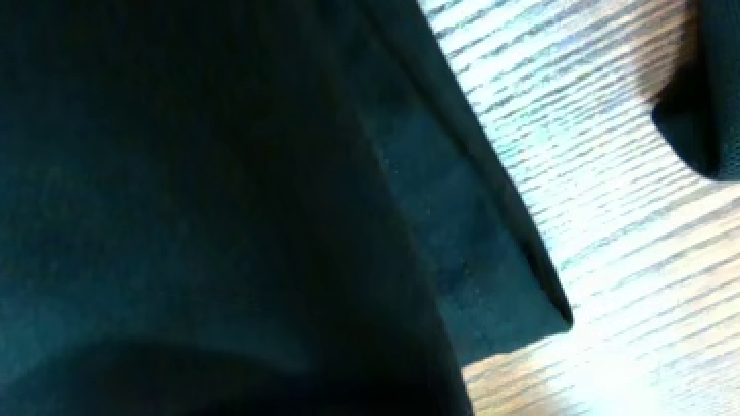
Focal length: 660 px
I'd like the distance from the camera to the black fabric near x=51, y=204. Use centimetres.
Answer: 12.3
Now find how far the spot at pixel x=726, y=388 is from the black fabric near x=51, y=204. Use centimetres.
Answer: 22.1
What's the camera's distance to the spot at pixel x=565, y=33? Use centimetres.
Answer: 12.1
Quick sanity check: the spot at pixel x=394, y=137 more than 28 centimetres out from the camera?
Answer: Nope.
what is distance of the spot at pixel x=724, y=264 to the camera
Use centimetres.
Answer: 17.5
